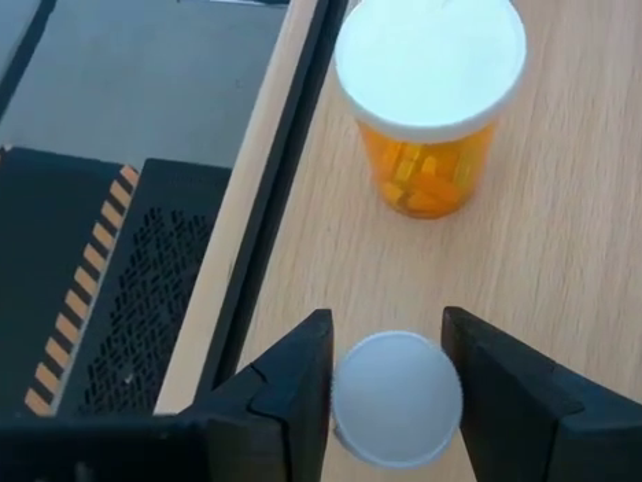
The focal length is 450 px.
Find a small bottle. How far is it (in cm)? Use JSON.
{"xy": [398, 400], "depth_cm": 8.2}
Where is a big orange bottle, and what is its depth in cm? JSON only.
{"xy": [428, 83], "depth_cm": 9.8}
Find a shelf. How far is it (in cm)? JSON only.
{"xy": [616, 206], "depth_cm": 15.0}
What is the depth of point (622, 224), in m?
0.15
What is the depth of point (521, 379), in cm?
6.8
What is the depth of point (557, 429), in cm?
5.7
